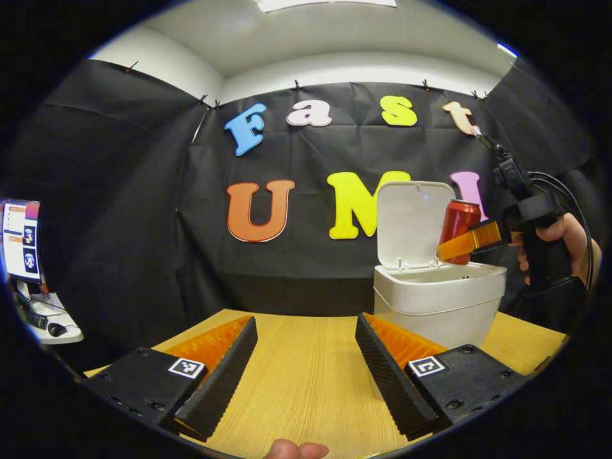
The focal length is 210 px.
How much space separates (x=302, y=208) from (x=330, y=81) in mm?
892

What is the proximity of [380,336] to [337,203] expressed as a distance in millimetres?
683

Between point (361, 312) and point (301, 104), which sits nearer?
point (361, 312)

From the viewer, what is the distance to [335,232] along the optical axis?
752mm

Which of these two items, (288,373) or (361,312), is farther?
(361,312)

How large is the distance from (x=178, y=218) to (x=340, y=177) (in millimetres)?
745

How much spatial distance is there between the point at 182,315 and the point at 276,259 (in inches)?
22.34

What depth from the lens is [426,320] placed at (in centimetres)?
19.7

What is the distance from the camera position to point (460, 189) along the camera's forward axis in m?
0.666

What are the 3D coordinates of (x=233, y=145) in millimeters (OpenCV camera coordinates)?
(-365, -476, 895)

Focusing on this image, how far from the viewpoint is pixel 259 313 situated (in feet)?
2.350

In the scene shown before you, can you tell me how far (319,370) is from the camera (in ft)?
1.180

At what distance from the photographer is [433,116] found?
2.437 ft

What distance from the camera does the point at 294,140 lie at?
84.8 centimetres

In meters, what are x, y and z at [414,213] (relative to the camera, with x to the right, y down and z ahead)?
(0.219, -0.038, 0.369)

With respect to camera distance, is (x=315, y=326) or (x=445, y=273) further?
(x=315, y=326)

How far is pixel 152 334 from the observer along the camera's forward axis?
56.4cm
